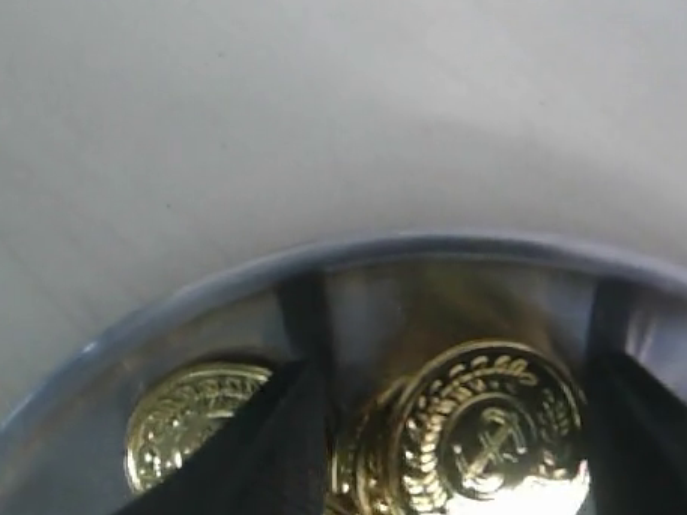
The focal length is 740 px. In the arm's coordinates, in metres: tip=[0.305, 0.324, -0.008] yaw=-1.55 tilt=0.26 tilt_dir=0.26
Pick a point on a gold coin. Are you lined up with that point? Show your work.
Gold coin: at (477, 452)
Spot straight below the gripper: (453, 414)
Error right in the picture ≈ 0.004 m
Error up in the picture ≈ -0.003 m
Picture right, in the arm's axes = (cos(yaw), sin(yaw)) = (cos(-1.55), sin(-1.55)) = (0.021, -1.000)
Picture up, in the arm's axes = (-sin(yaw), cos(yaw)) = (1.000, 0.021)
Move = error right × picture right + error up × picture up = 0.004 × (0.021, -1.000) + (-0.003) × (1.000, 0.021) = (-0.003, -0.004) m
Goal = tip + move = (0.305, 0.324) + (-0.003, -0.004) = (0.302, 0.320) m
Length of the move = √((-0.003)² + (-0.004)²) = 0.005 m
Lined up (within 0.02 m)? 0.005 < 0.02, so yes
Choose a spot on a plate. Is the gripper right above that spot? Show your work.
Plate: at (418, 246)
Spot straight below the gripper: (453, 414)
Error right in the picture ≈ -0.006 m
Error up in the picture ≈ 0.026 m
Picture right, in the arm's axes = (cos(yaw), sin(yaw)) = (cos(-1.55), sin(-1.55)) = (0.021, -1.000)
Picture up, in the arm's axes = (-sin(yaw), cos(yaw)) = (1.000, 0.021)
Move = error right × picture right + error up × picture up = -0.006 × (0.021, -1.000) + 0.026 × (1.000, 0.021) = (0.026, 0.007) m
Goal = tip + move = (0.305, 0.324) + (0.026, 0.007) = (0.331, 0.331) m
Length of the move = √(0.026² + 0.007²) = 0.027 m
Lined up (within 0.02 m)? 0.027 ≥ 0.02, so no
